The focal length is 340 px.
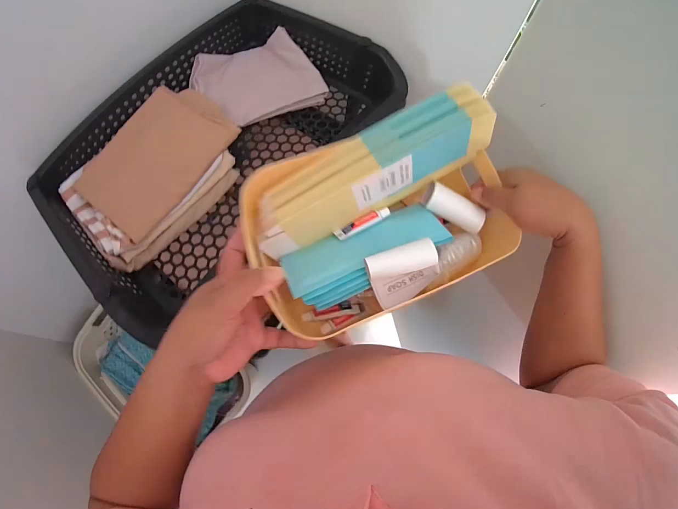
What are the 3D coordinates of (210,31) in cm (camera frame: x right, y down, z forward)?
(-22.1, -39.4, 46.8)

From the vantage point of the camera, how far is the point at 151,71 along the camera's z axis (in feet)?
1.41

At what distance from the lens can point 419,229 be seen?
1.077ft

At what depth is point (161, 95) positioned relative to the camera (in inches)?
17.70

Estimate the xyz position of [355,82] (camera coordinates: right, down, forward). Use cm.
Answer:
(3.1, -29.4, 52.8)

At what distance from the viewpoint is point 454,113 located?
274mm

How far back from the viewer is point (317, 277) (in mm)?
304

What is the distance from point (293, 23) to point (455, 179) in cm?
40.9

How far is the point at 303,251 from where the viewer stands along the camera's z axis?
33.2cm

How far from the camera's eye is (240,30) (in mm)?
528

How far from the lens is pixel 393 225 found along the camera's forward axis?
33.0 cm

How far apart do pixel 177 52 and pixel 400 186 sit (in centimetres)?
44.5

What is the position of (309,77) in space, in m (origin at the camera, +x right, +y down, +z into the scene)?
(-0.047, -0.302, 0.519)

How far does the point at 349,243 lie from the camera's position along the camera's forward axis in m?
0.32

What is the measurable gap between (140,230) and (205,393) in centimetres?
26.8
